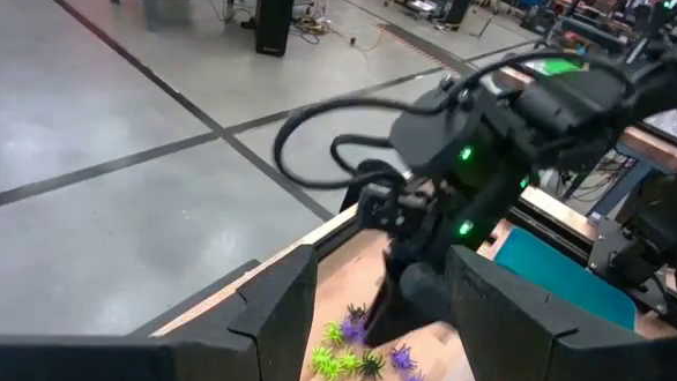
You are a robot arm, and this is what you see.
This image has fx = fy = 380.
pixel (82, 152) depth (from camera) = 1.758 m
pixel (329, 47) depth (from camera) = 3.816 m
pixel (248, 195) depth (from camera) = 1.821 m
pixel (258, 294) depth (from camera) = 0.072 m
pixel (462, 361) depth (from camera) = 0.431 m
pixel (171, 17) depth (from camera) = 3.337 m
